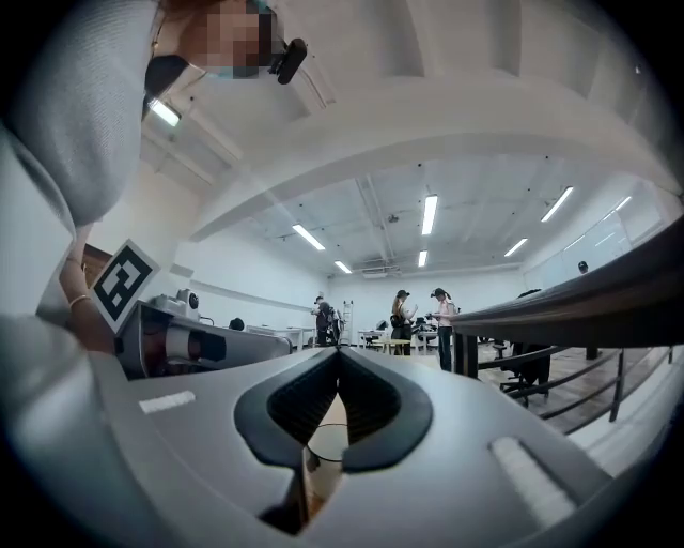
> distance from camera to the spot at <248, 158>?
The spot at <248, 158> sits 1.655 metres from the camera.
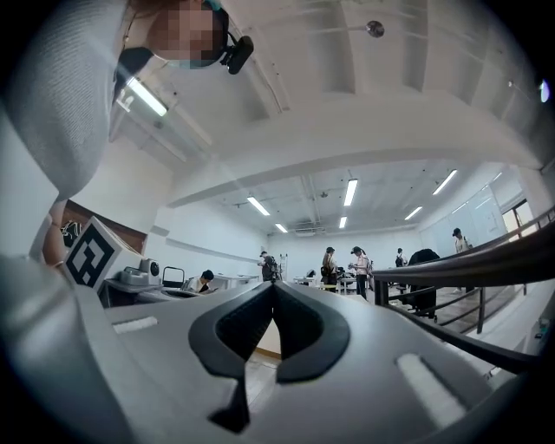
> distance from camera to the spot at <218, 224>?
The spot at <218, 224> sits 3.673 metres from the camera.
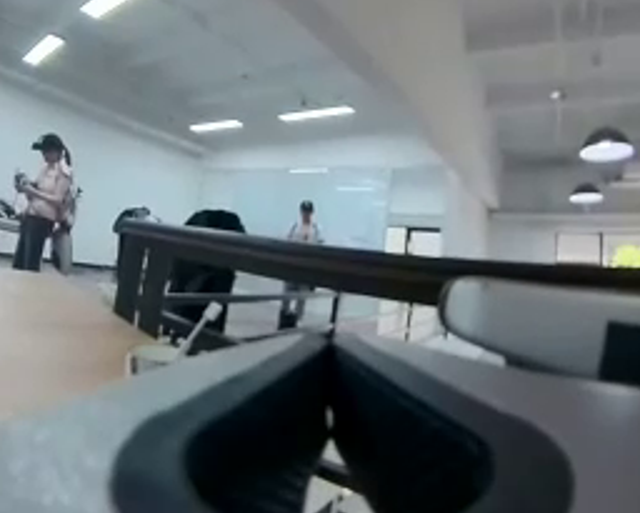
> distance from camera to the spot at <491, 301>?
The spot at <491, 301> sits 0.126 metres from the camera.
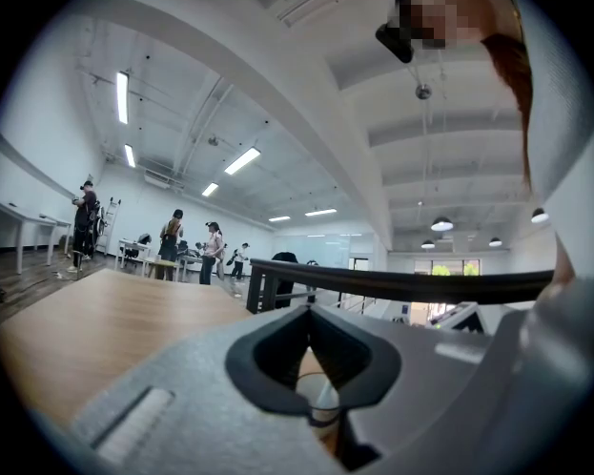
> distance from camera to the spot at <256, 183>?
The spot at <256, 183> sits 4.289 metres from the camera.
